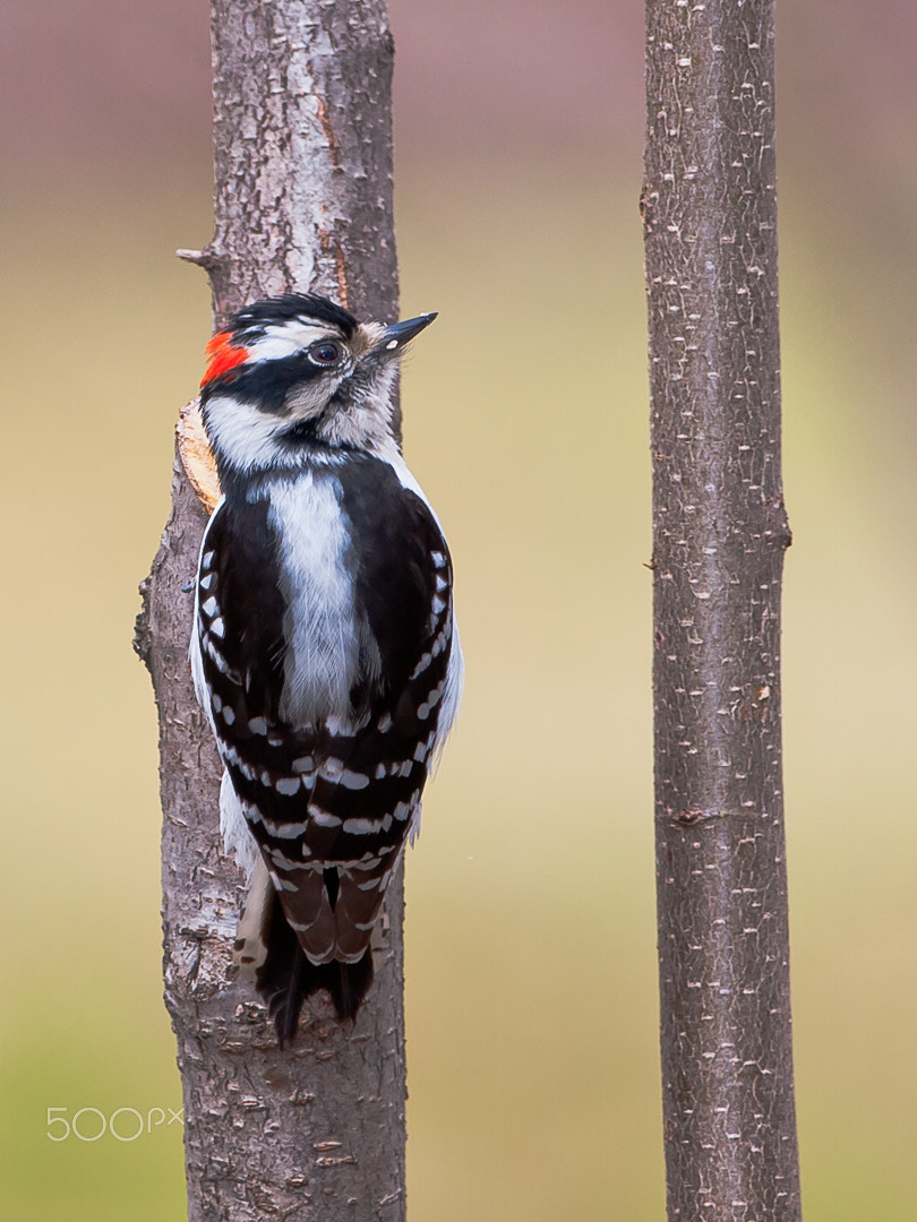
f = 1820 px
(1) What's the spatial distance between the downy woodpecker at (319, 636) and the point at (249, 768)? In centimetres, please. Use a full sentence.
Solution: Measured in 3D, the distance from the downy woodpecker at (319, 636) to the point at (249, 768) is 3.1 cm.
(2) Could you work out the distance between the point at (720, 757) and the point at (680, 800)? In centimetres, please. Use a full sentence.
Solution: Going straight from the point at (720, 757) to the point at (680, 800) covers 1.3 cm.
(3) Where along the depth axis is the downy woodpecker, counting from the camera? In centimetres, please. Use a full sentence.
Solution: From where the picture was taken, the downy woodpecker is about 37.6 cm away.
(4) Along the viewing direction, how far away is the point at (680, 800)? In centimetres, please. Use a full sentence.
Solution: The estimated depth of the point at (680, 800) from the camera is 39.7 cm.
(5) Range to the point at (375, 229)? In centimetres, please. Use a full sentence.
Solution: The camera is separated from the point at (375, 229) by 40.4 cm.
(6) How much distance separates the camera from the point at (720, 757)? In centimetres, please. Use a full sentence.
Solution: As far as I can tell, the point at (720, 757) is 39.3 cm from the camera.
